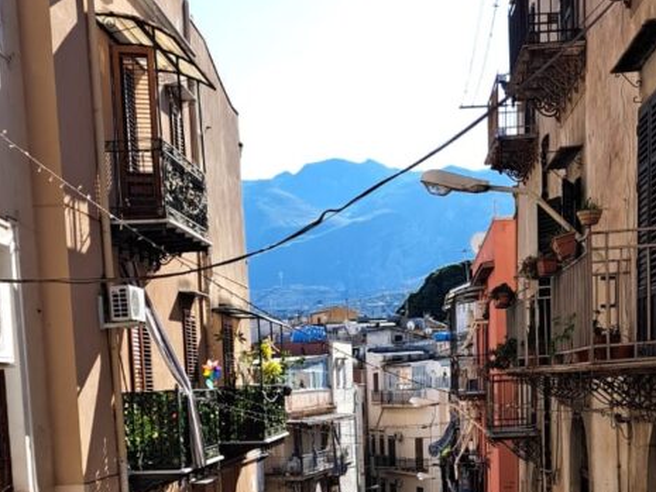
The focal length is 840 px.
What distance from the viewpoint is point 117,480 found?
32.8 ft

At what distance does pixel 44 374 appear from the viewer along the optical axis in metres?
8.82

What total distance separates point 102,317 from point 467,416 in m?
20.6

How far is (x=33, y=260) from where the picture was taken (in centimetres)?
878

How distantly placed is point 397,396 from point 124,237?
143 ft

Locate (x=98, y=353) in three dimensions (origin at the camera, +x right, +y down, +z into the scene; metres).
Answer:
(-2.72, 1.27, 9.91)

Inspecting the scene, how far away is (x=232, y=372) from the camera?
17.4 m

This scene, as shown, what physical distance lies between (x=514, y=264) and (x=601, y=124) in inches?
352

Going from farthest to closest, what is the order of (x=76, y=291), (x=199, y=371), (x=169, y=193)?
(x=199, y=371), (x=169, y=193), (x=76, y=291)

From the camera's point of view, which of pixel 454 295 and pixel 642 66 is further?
pixel 454 295

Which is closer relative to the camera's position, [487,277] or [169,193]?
[169,193]

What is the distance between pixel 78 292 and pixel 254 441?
250 inches

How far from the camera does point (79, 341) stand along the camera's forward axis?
30.3 ft

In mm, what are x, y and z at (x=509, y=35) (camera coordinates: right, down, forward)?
(3100, -3587, 14406)

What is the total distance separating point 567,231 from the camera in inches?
446

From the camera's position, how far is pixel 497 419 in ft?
69.2

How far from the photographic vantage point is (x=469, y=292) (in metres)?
26.9

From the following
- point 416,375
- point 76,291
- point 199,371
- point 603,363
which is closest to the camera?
point 603,363

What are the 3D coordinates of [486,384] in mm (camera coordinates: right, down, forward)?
(4302, 3769, 23153)

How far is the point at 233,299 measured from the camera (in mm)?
18723

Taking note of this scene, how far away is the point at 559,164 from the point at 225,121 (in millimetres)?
8306

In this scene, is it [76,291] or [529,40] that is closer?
[76,291]

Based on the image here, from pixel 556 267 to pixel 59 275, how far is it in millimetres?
6629
